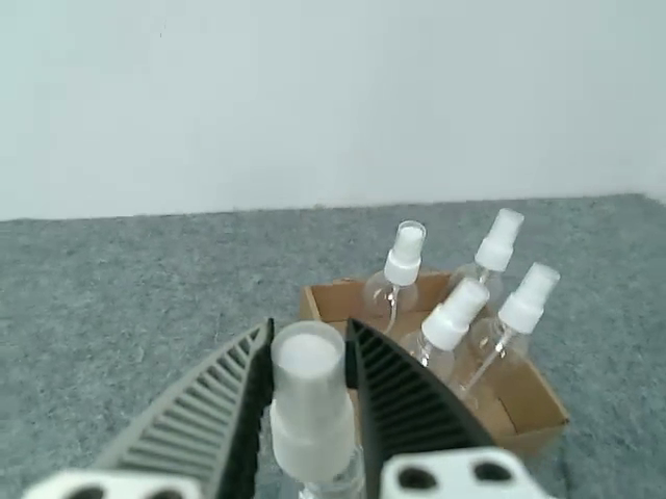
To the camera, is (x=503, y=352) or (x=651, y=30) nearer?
(x=503, y=352)

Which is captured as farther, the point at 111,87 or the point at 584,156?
the point at 584,156

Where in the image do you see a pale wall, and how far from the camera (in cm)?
[313,94], 46.9 cm

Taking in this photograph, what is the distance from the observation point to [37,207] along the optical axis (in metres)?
0.48

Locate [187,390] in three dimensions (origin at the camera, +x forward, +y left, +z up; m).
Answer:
(0.093, 0.028, -0.027)

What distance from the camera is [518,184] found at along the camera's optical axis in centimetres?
61.7

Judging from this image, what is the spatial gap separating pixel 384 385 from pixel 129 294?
0.35 m

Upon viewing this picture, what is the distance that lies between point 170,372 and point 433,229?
319 mm

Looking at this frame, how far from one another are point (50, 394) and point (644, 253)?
580 millimetres

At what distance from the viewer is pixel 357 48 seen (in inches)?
17.57

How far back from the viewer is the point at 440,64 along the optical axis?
47.9 cm

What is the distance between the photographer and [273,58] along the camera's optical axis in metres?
0.43

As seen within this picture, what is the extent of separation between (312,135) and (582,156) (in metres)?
0.36

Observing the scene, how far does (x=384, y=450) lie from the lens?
82 millimetres

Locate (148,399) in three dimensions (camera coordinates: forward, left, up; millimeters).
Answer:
(335, 130, -105)

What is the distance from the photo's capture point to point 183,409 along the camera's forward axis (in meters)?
0.09

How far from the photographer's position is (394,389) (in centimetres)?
9.7
